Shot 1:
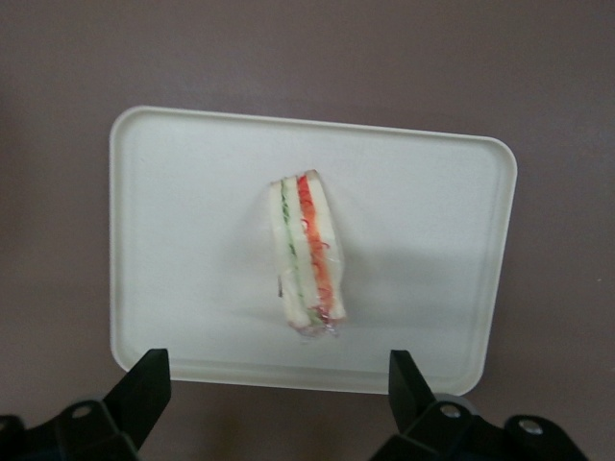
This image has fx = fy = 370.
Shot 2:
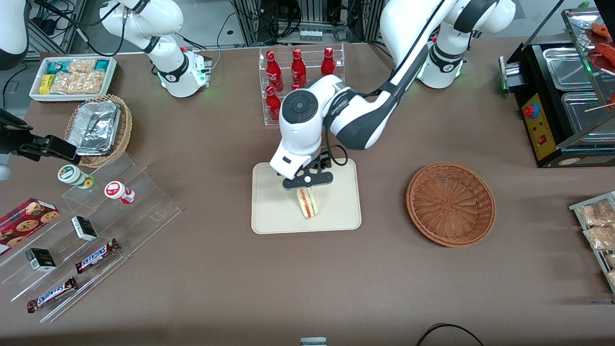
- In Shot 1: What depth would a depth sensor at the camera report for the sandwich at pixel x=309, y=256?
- 302 millimetres
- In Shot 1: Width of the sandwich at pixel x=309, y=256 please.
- 56 millimetres
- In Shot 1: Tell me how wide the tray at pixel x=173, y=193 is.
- 269 millimetres
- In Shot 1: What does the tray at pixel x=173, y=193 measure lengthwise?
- 388 millimetres
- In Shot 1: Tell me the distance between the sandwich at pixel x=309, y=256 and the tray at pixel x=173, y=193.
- 152 millimetres
